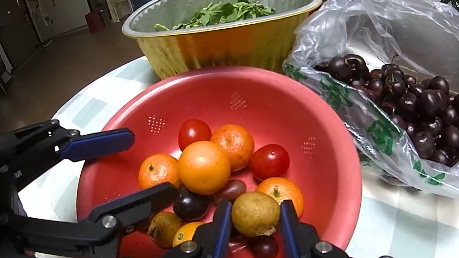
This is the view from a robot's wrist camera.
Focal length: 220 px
Query: What is the depth value of the red bowl near [278, 110]?
(A) 178 mm (B) 712 mm (C) 356 mm (D) 89 mm
Result: A
Query: how far is the red bowl near [278, 110] from the orange near [203, 162] in real life
(A) 112 mm (B) 79 mm
Result: B
Query: The orange near [203, 162] width?
(A) 71 mm (B) 17 mm (C) 35 mm
Result: C
